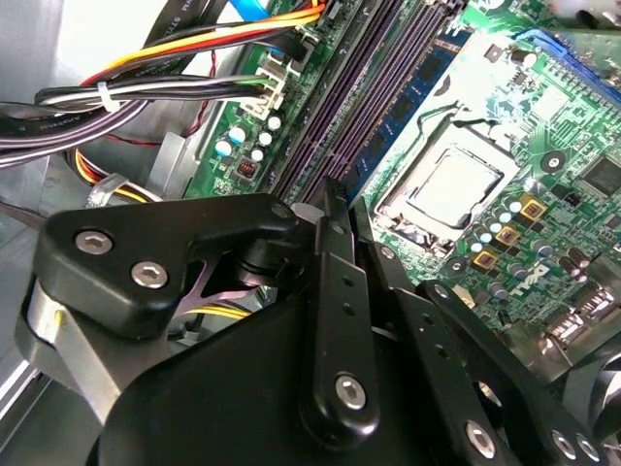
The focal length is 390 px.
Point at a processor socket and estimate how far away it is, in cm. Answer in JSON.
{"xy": [460, 172], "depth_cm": 19.2}
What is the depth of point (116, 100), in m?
0.127
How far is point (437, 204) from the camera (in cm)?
20.1
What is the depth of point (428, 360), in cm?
7.9
